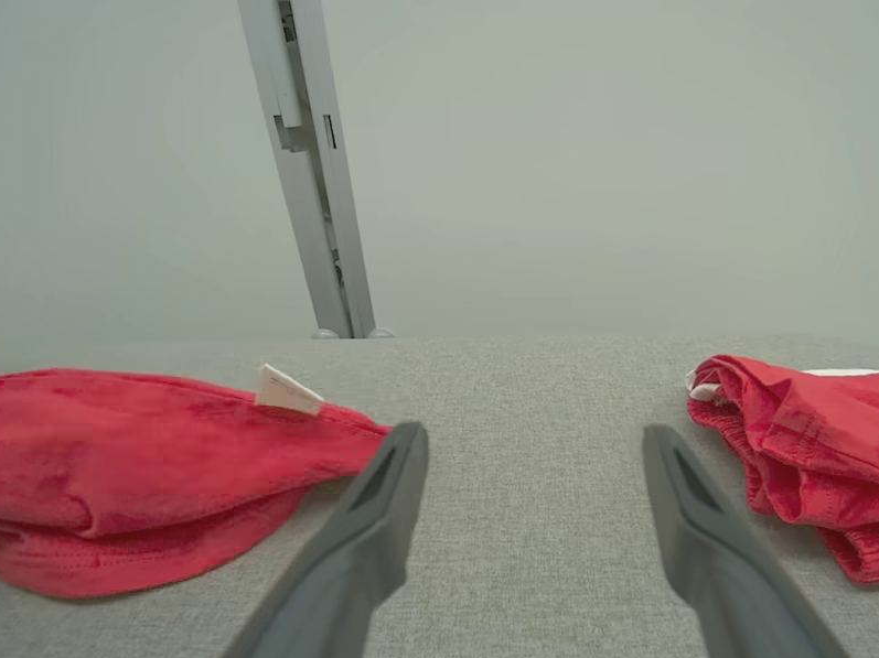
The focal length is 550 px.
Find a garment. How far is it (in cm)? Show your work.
Pixel: (126, 475)
Endpoints: (55, 596), (100, 372)
Size in the image = √((100 - 55)² + (596 - 372)²) = 228 px
Real size ≈ 9.2 cm
Depth = focal length · real size / size in the image = 550 · 9.2 / 228 = 22.2 cm
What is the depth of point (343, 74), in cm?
58.2
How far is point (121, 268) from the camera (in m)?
0.689
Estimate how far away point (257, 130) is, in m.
0.608
